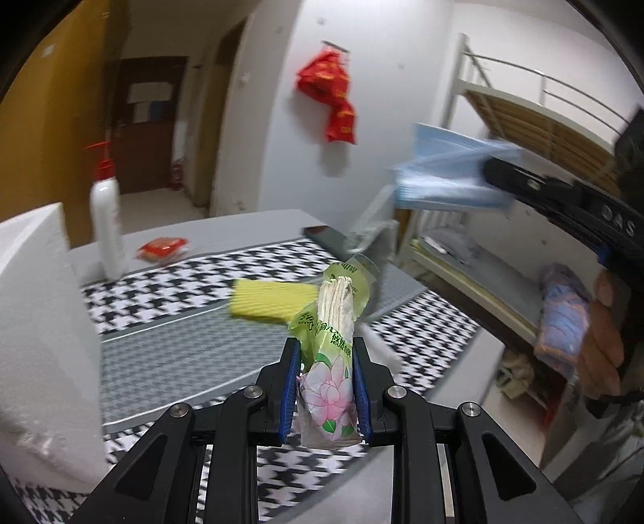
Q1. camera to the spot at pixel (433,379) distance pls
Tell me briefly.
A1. About 25.9 cm from the camera.

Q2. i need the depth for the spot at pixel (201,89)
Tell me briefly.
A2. 193.8 cm, roughly.

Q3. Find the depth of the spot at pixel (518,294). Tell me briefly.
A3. Depth: 119.1 cm.

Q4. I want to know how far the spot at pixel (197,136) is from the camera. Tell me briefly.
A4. About 215.6 cm from the camera.

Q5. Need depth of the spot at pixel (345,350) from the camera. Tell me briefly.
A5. Close to 9.7 cm.

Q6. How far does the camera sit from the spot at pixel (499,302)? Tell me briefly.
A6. Close to 107.2 cm.

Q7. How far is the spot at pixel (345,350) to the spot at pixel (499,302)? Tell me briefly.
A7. Estimated: 134.3 cm.

